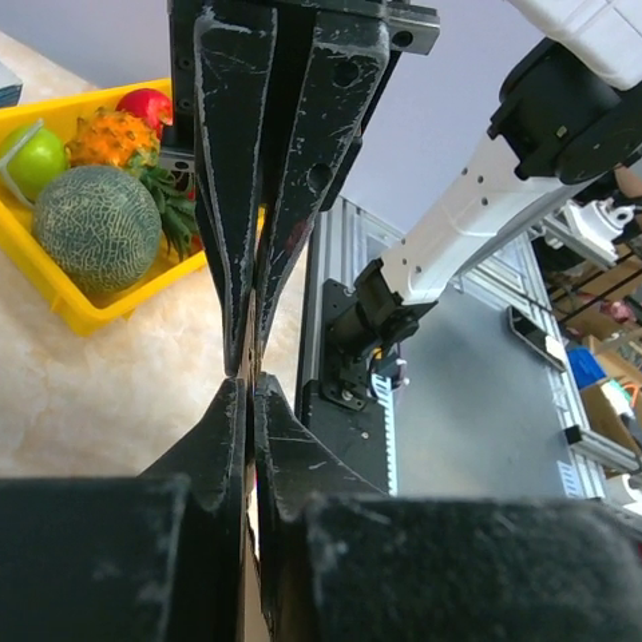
Turning the image 90 degrees counterclockwise, in which half would the netted green melon land, bottom or top?
Answer:
Bottom
To slip past the spiky orange pineapple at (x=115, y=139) without contact, should the gripper travel along the left or right part of the frame?
Answer:
Right
Swinging the camera to the right, is the spiky orange pineapple lost from view later or earlier than the middle of the current shot?
Answer:
Earlier
